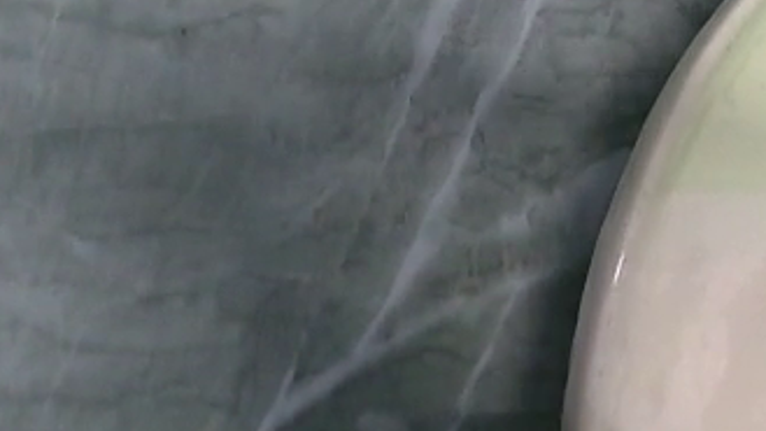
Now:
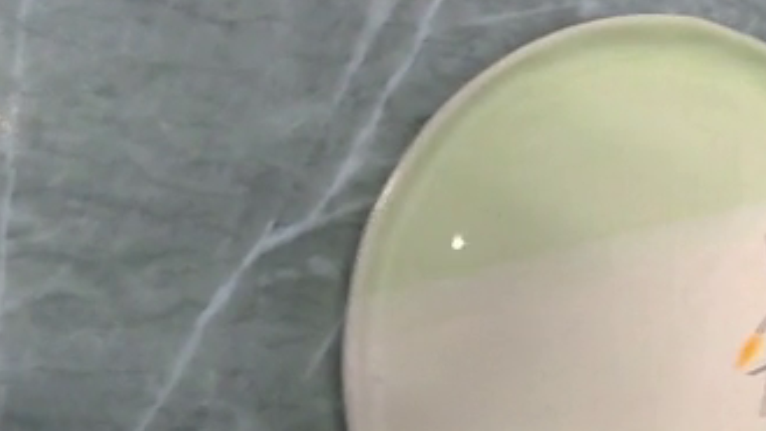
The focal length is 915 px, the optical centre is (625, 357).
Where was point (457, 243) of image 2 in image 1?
moved
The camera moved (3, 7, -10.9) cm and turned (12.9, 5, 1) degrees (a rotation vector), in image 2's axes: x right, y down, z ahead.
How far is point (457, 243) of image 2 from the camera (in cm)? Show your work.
Match in image 1: it moved, so can't triangulate
Estimated depth: about 27.0 cm
